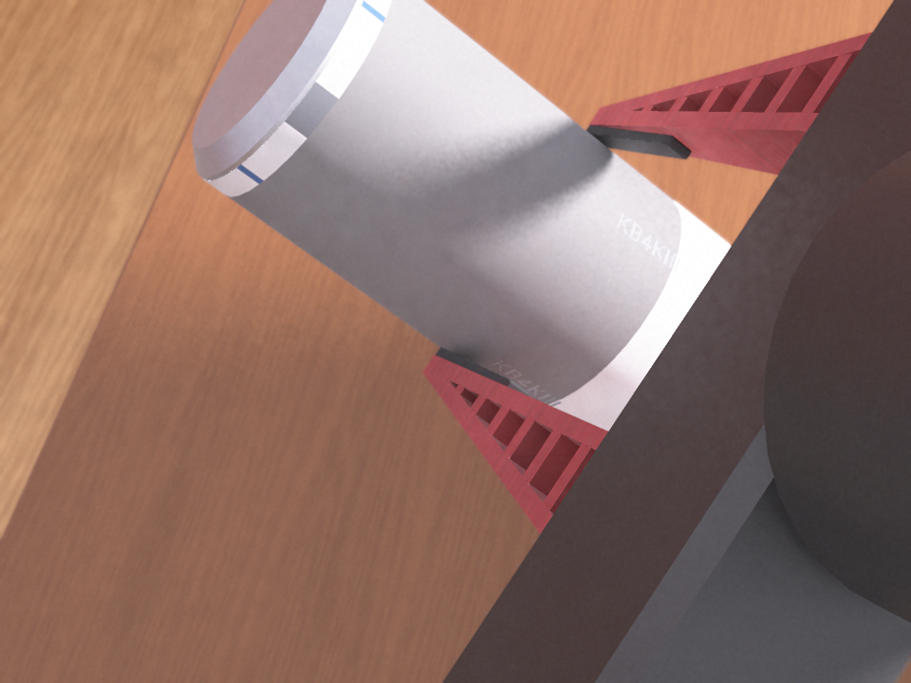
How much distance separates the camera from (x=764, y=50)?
90.3 cm

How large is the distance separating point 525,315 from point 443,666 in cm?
35.0

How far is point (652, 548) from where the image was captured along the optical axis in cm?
24.3

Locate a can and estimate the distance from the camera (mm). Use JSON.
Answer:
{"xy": [454, 196], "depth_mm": 349}

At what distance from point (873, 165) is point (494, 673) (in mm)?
86

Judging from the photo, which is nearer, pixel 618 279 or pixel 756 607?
pixel 756 607

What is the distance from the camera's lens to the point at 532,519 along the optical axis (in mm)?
296

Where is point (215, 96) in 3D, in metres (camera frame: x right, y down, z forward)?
(-0.047, -0.048, 0.369)

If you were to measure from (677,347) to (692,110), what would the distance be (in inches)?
3.69

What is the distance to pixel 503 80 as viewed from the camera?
360mm

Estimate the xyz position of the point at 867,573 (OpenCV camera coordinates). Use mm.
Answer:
(49, 28, 223)

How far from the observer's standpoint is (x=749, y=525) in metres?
0.236

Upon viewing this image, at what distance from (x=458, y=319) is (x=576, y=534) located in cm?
11.0

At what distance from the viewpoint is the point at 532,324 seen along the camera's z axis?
363 millimetres

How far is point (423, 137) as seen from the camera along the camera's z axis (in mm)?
345

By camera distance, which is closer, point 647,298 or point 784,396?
point 784,396

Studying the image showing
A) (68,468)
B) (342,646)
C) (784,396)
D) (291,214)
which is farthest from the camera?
(68,468)

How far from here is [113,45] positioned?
2184 millimetres
